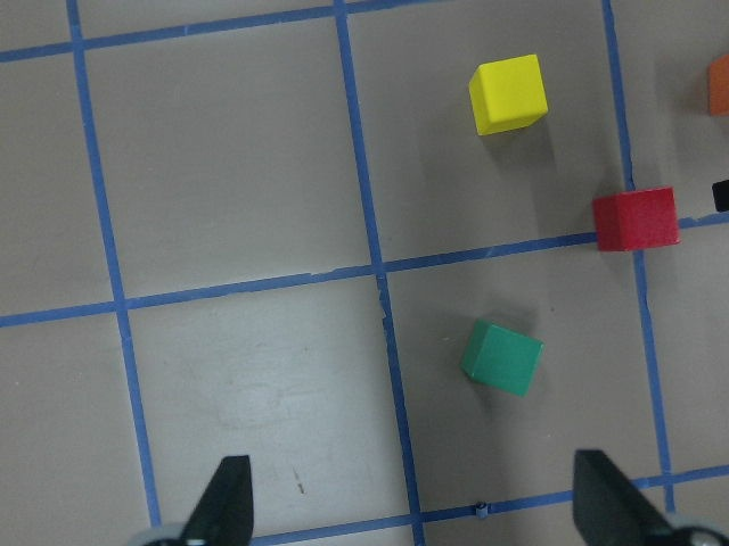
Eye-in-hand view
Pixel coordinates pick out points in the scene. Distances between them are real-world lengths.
Euclidean the spot at pixel 478,230–the spot at pixel 519,206:
44 mm
depth of the spot at pixel 367,187:
487 mm
camera-to-spot at pixel 478,230 distance:
490 mm
the spot at pixel 121,146 depth value:
481 mm
the spot at pixel 406,192 to the spot at pixel 121,146 straight line:
263 mm
